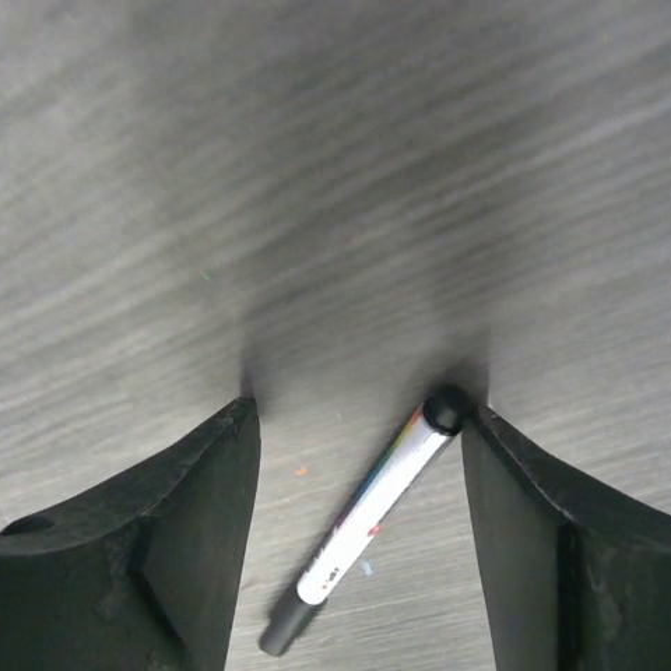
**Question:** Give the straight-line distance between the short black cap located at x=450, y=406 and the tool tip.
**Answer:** 0.026 metres

